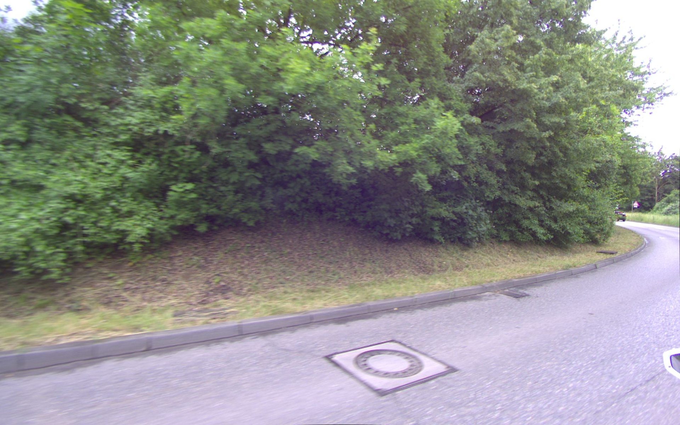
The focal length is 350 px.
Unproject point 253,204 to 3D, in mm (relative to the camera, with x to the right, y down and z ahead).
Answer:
(-1854, -203, 7223)

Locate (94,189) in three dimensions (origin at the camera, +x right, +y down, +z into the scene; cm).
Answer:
(-386, -39, 543)

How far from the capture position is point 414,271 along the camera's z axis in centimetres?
798

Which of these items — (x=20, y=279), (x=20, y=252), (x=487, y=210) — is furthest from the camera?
(x=487, y=210)

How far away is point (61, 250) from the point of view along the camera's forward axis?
5.22 m

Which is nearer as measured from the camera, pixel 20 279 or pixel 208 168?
pixel 20 279

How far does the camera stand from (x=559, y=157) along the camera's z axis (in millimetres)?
11980

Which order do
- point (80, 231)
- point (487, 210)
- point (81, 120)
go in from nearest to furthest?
point (80, 231), point (81, 120), point (487, 210)

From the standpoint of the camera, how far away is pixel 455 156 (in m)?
7.82

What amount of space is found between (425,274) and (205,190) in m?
4.91

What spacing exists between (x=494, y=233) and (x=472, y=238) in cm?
229

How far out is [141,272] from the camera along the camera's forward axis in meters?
5.64

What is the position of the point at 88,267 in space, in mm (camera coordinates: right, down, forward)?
(-3973, 796, 5457)

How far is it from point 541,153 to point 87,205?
1458 cm

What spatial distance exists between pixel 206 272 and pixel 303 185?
3.09m

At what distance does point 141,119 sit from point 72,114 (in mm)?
1590

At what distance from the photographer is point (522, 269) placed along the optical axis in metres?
8.74

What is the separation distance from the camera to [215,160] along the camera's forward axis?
740cm

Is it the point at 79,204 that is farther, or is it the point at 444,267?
the point at 444,267

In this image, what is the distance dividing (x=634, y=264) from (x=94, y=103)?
1465cm

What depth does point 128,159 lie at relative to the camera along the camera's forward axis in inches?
223

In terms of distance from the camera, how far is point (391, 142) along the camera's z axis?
7082 mm
